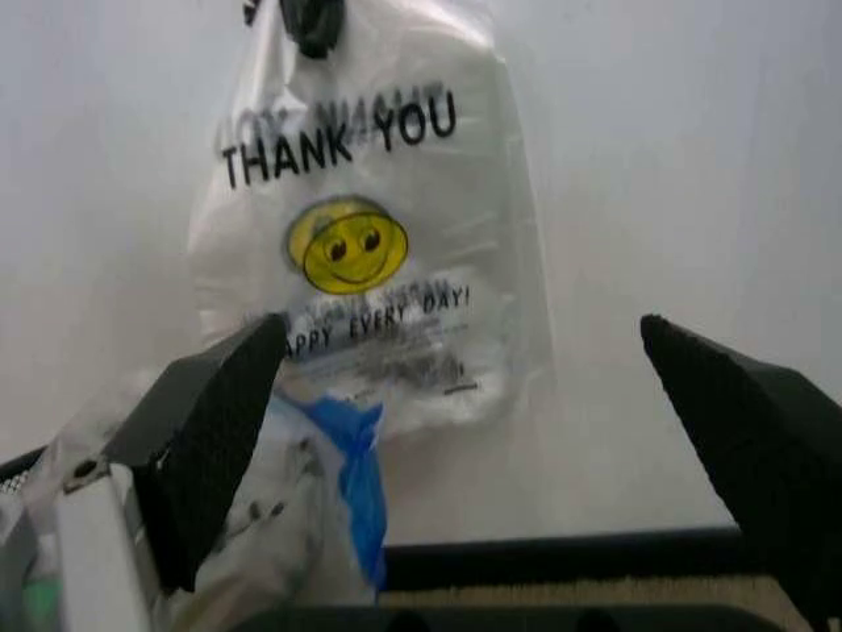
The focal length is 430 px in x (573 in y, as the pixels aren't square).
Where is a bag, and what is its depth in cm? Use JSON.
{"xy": [363, 213], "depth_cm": 43.7}
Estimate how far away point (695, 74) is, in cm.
37.9
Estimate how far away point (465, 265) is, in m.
0.438
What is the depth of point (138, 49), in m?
0.436
